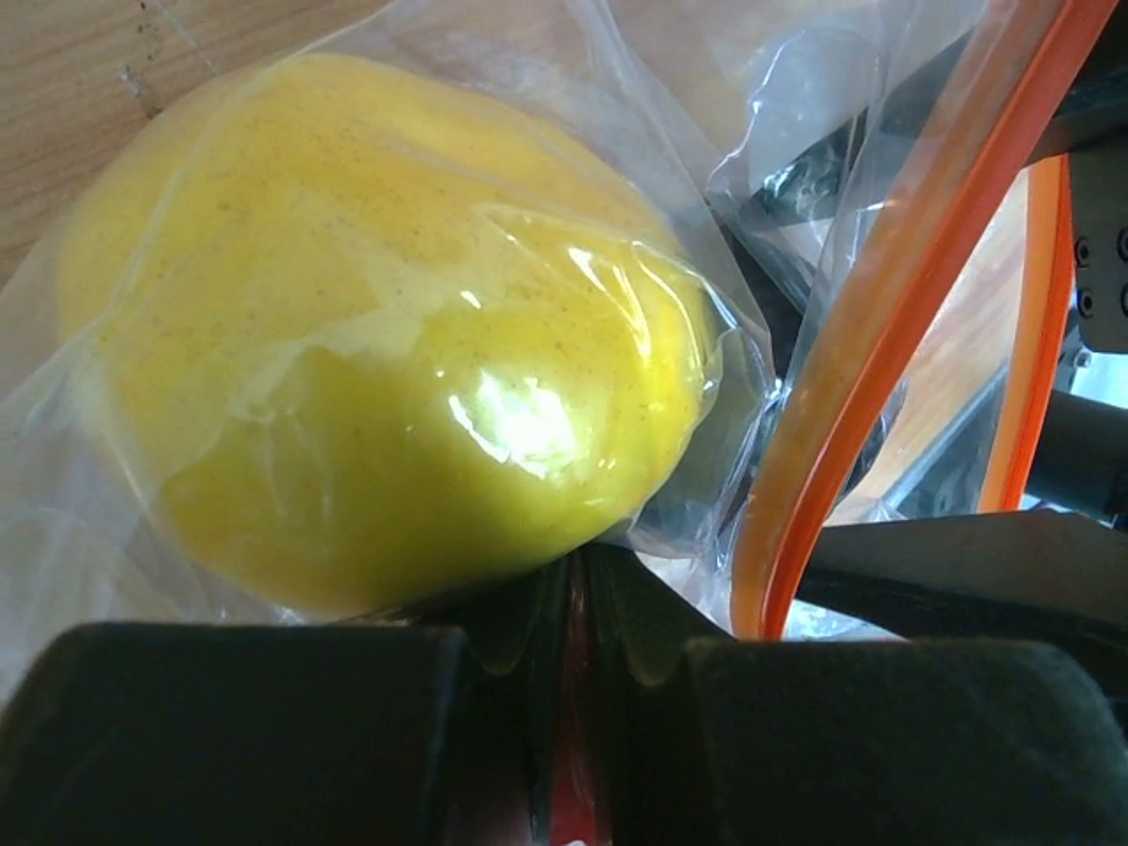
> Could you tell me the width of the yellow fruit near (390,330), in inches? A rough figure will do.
about 3 inches
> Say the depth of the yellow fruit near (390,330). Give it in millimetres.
about 76 millimetres
